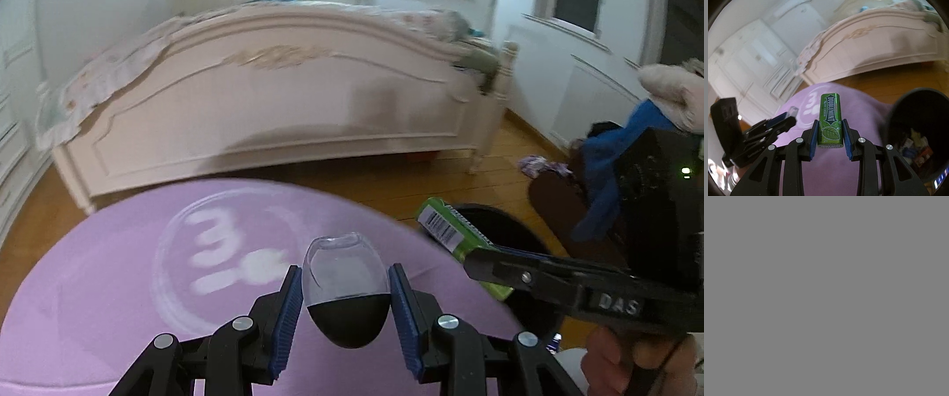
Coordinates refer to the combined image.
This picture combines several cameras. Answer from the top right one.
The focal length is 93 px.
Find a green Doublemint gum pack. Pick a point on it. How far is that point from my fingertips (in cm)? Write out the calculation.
Where the fingertips would meet: at (829, 126), depth ≈ 12.9 cm
Green Doublemint gum pack: at (830, 119), depth ≈ 11.3 cm
Ahead = object depth − fingertip depth = 11.3 − 12.9 = -1.6 cm
Right of the fingertips ≈ 0.1 cm
Down from the fingertips ≈ -1.3 cm
Straight-line distance = √(ahead² + right² + down²) = √((-1.6)² + 0.1² + (-1.3)²) = 2.1 cm
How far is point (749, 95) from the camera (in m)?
1.466
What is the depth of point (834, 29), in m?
0.616
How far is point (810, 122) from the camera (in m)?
0.250
